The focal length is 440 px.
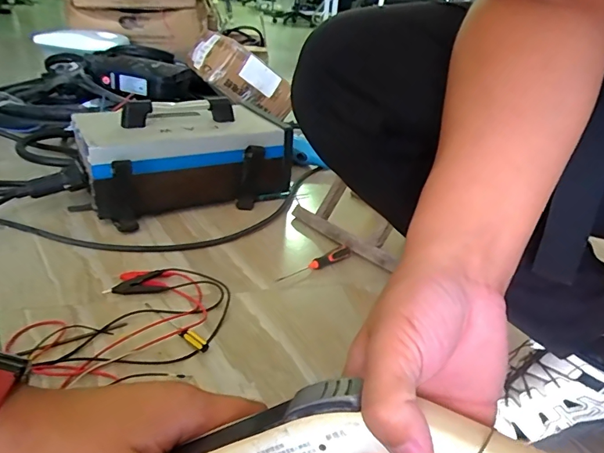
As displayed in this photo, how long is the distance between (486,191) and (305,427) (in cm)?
16.2

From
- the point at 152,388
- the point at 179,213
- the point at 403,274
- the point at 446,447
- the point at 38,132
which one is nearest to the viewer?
the point at 446,447

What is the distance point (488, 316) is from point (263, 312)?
479mm

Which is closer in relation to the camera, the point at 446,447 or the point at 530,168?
the point at 446,447

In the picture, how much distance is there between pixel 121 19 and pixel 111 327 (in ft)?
6.921

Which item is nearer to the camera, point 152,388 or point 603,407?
point 152,388

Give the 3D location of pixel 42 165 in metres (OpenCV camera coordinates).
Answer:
(-0.611, -0.144, 1.048)

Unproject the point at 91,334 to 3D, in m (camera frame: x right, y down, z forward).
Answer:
(-0.284, 0.146, 0.600)

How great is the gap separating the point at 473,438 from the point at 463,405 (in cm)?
3.1

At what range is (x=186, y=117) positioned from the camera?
1.020 m

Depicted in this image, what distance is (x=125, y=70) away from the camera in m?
1.545

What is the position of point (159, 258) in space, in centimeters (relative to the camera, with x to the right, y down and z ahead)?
(-25.5, 5.7, 79.5)

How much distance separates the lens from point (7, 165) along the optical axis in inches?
46.74

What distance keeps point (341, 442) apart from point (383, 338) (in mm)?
52

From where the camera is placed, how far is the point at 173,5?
92.44 inches

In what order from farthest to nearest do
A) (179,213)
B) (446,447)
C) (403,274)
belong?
(179,213) > (403,274) > (446,447)

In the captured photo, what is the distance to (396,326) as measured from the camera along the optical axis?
0.675 feet

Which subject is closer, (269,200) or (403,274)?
(403,274)

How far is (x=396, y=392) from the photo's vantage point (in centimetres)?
18.6

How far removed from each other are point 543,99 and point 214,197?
783 millimetres

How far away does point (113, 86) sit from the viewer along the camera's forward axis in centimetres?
155.7

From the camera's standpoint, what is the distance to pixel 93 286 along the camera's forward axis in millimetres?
709

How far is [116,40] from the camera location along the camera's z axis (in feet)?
7.118
